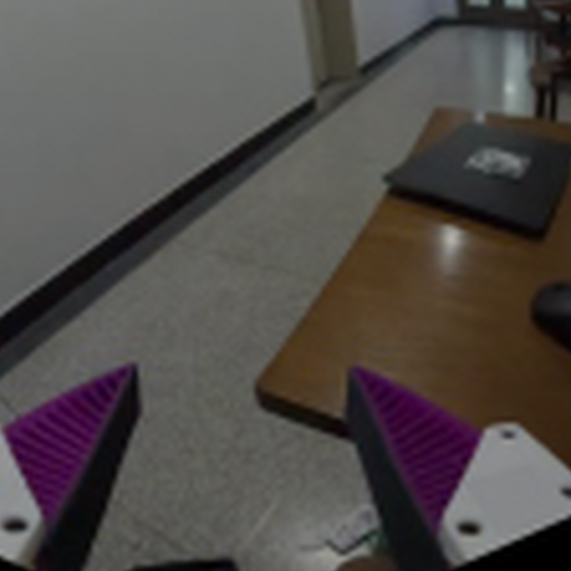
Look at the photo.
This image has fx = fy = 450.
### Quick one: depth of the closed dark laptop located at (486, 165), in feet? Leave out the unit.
1.9

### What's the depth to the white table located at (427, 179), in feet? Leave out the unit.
not in frame

